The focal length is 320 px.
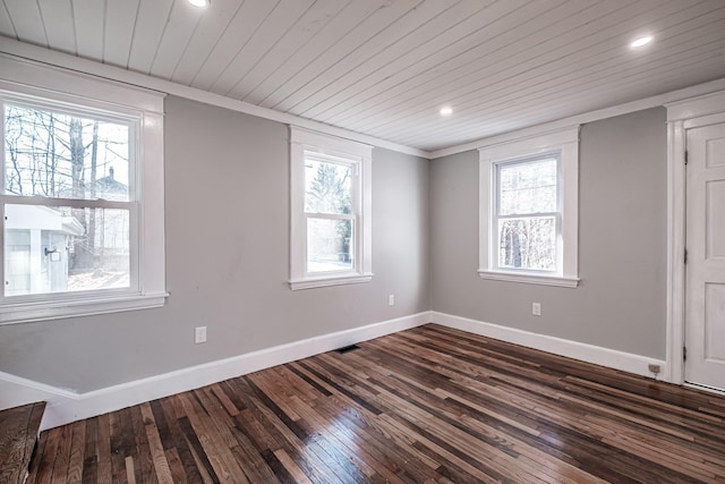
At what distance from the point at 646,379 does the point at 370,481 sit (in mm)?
2659

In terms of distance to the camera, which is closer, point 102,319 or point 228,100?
point 102,319

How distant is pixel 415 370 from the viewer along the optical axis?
3.01 metres

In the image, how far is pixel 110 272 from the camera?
7.79 feet

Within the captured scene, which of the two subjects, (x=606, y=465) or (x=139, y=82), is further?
(x=139, y=82)

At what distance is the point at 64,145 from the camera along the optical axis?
7.32 ft

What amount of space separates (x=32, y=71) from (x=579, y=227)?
4504 mm

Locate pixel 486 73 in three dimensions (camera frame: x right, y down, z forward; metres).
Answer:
(0.90, -1.23, 2.35)

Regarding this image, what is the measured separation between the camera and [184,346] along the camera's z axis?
103 inches

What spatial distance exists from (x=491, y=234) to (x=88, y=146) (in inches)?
155

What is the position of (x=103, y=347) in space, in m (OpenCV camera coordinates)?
(-1.83, 0.75, 2.29)

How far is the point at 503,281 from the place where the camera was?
3824 millimetres

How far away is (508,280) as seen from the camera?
149 inches

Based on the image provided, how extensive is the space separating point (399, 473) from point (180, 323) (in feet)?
6.44

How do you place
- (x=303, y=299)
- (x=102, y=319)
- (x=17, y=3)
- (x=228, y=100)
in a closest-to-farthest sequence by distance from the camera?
1. (x=17, y=3)
2. (x=102, y=319)
3. (x=228, y=100)
4. (x=303, y=299)

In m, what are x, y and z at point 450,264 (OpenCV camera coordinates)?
(1.19, 0.31, 4.39)

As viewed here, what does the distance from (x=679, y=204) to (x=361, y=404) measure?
304 cm

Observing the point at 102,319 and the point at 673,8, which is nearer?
the point at 673,8

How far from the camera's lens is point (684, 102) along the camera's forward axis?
8.60 ft

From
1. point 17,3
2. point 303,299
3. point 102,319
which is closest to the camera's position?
point 17,3

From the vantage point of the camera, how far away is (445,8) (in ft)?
5.54

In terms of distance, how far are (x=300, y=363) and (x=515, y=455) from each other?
2.00m

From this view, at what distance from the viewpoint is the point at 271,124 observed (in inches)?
122
